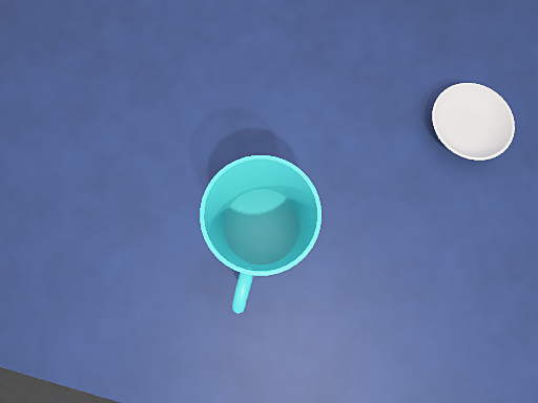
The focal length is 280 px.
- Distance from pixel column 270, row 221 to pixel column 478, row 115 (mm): 285 millimeters
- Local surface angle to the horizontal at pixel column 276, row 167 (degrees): 90°
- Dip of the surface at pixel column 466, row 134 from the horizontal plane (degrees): 0°
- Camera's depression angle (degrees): 80°
